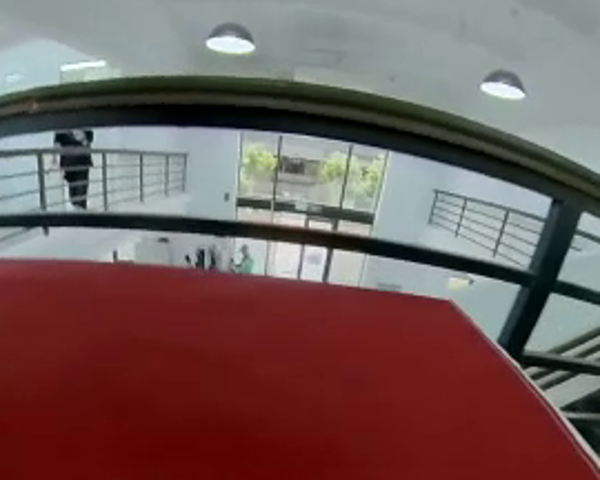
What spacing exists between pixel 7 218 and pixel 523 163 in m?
0.982

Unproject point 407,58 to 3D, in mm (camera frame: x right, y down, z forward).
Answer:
(1828, -3204, 5835)

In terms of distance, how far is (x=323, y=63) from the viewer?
6.390 m

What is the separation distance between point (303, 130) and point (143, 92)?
25.9 cm

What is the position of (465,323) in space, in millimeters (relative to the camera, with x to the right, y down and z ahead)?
(193, 86, 362)

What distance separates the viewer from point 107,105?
0.522 meters

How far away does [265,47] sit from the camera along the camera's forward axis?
6.177 m

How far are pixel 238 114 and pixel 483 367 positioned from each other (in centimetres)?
48.7

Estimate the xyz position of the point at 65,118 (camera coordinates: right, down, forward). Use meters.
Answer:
(-0.389, -0.234, 0.524)

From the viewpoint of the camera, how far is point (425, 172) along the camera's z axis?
7903 millimetres

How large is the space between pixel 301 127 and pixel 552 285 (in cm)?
58.6

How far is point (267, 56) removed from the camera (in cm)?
629.4

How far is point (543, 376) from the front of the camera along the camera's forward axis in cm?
240.1

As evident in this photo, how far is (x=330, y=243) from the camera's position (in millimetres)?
621

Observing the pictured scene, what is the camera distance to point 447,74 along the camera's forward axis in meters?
5.911

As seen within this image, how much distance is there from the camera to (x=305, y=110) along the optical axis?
1.774 feet
